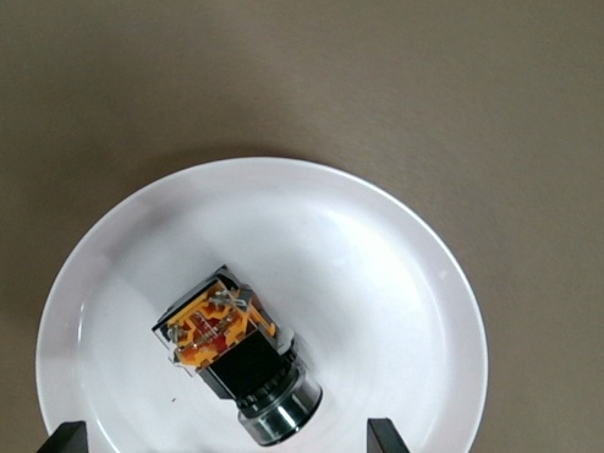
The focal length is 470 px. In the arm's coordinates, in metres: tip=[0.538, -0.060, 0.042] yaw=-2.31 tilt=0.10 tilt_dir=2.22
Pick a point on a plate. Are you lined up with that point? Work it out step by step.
Plate: pixel (390, 278)
Where the gripper would land: (230, 402)
Error right in the picture ~ 0.066 m
Error up in the picture ~ 0.041 m
Picture right, in the arm's axes = (cos(yaw), sin(yaw)) = (cos(-2.31), sin(-2.31)) = (-0.674, -0.739)
Picture up, in the arm's axes = (-sin(yaw), cos(yaw)) = (0.739, -0.674)
Move = error right * picture right + error up * picture up = 0.066 * (-0.674, -0.739) + 0.041 * (0.739, -0.674) = (-0.014, -0.076) m
New position = tip + move = (0.538, -0.060) + (-0.014, -0.076) = (0.524, -0.136) m
Length of the move = sqrt((-0.014)**2 + (-0.076)**2) = 0.077 m
Lined up (within 0.02 m)? 0.077 >= 0.02, so no
